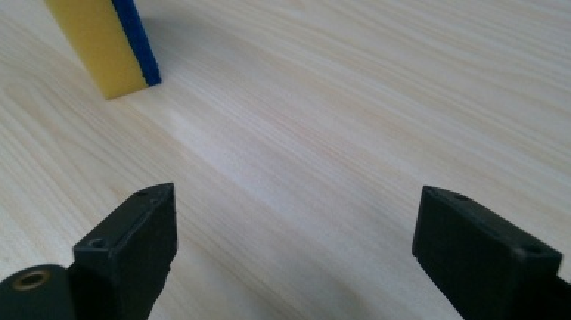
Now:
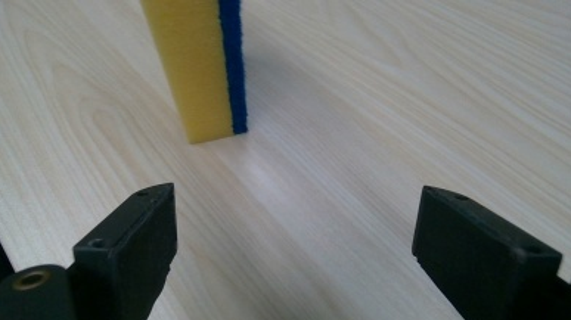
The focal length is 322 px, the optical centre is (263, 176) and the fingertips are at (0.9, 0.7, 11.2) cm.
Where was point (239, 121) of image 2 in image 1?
[151, 73]
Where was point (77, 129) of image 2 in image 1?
out of view
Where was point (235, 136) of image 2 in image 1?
[150, 87]
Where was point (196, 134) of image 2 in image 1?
[111, 91]
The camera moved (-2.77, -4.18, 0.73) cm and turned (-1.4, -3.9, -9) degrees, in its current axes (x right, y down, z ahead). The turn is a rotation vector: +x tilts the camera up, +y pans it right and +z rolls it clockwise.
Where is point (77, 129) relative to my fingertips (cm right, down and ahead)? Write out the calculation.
Same point in image 1: out of view, so can't triangulate
Depth: about 18.2 cm
Right of the camera = (x - centre x) * depth / focal length = (77 - 263) * 18.2 / 322 = -10.5 cm
Down from the camera = (y - centre y) * depth / focal length = (129 - 176) * 18.2 / 322 = -2.7 cm
From the fingertips = (right, down, depth) - fingertips = (-10.5, -2.7, 18.2) - (0.9, 0.7, 11.2) = (-11.4, -3.4, 7.0) cm
If I closed now, would that point be between the fingertips? no
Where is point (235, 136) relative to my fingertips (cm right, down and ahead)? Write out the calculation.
Same point in image 1: (150, 87)
Lens distortion: small
Without the rotation = (150, 87) rotated by (1.4, 3.9, 9) degrees = (189, 66)
Parallax in y = 66 - 136 = -70 px
Pixels from centre = 66 - 176 = -110 px
Depth = (focal length * move down - pixels from centre * move ahead) / parallax = (322 * (-4.18) - (-110) * 0.73) / (-70) = (-1345.96 - (-80.3)) / (-70) = -1265.66 / (-70) = 18.1 cm
Right of the camera = (x - centre x) * depth / focal length = (235 - 263) * 18.1 / 322 = -1.6 cm
Down from the camera = (y - centre y) * depth / focal length = (136 - 176) * 18.1 / 322 = -2.2 cm
From the fingertips = (right, down, depth) - fingertips = (-1.6, -2.2, 18.1) - (0.9, 0.7, 11.2) = (-2.5, -2.9, 6.9) cm
If I closed now, would that point be between the fingertips? no
